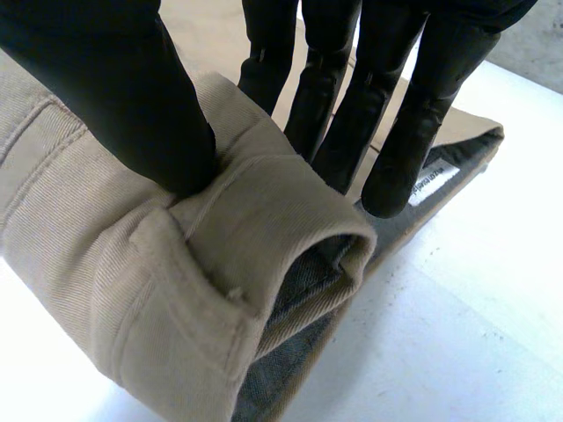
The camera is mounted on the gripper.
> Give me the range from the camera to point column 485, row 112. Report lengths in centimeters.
around 36 centimeters
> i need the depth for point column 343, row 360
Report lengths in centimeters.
around 13 centimeters
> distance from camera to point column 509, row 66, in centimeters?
around 55 centimeters
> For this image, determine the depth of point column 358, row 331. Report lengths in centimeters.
around 14 centimeters
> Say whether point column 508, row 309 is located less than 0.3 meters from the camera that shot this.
yes
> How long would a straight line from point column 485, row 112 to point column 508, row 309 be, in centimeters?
around 27 centimeters
